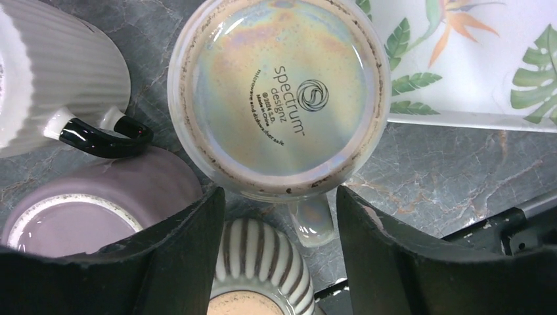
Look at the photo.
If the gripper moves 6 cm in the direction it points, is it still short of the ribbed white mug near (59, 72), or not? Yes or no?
no
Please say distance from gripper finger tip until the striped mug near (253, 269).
about 5.5 cm
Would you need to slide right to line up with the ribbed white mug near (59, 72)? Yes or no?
no
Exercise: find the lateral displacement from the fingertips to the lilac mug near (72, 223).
left: 10.3 cm
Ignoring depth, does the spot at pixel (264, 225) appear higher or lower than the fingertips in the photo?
lower
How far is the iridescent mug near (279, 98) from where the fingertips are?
about 5.9 cm
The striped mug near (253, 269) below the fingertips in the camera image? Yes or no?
yes
